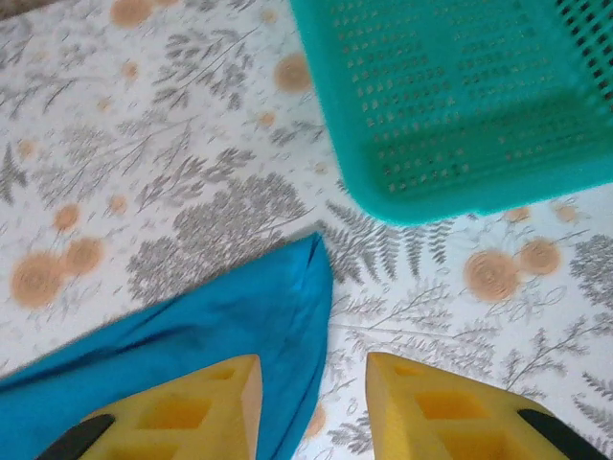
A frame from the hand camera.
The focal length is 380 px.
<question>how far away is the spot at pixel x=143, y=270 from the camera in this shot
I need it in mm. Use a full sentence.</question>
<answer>Seen from the camera, the spot at pixel x=143, y=270 lies at a depth of 301 millimeters.</answer>
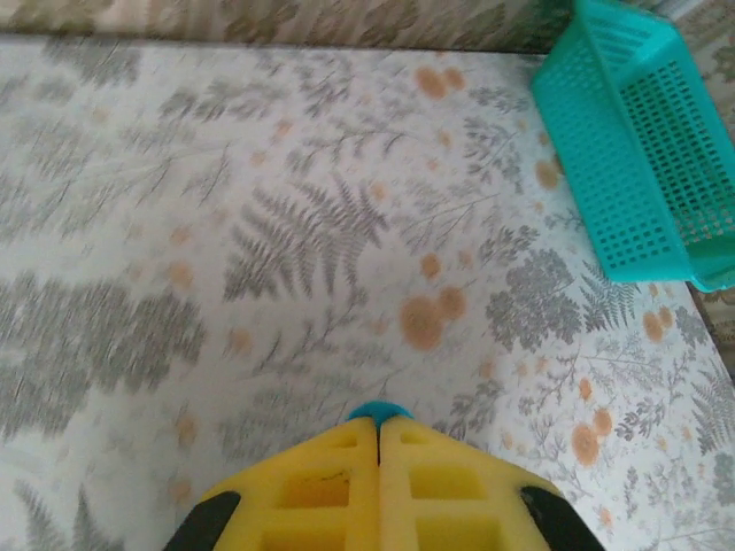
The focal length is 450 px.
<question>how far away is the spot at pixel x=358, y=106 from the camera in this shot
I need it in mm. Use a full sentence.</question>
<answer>Seen from the camera, the spot at pixel x=358, y=106 lies at a depth of 416 millimeters.</answer>
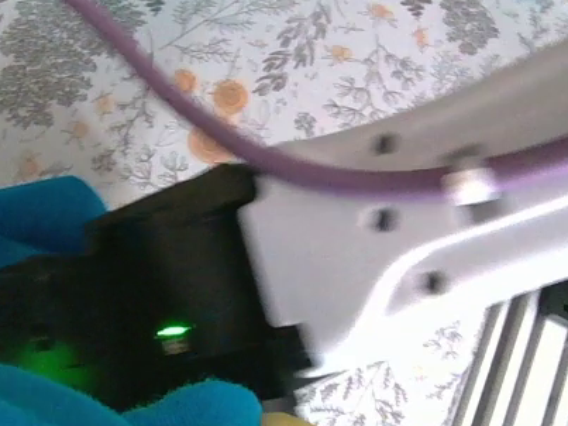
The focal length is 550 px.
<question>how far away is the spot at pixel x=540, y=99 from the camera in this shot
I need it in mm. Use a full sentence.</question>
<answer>Seen from the camera, the spot at pixel x=540, y=99 lies at a depth of 117 millimeters.</answer>
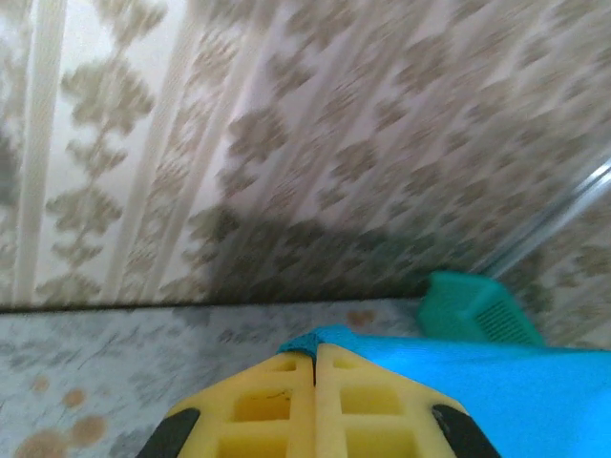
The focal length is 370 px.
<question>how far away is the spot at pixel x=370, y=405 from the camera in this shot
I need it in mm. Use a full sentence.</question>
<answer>Seen from the camera, the spot at pixel x=370, y=405 lies at a depth of 73 millimeters.</answer>
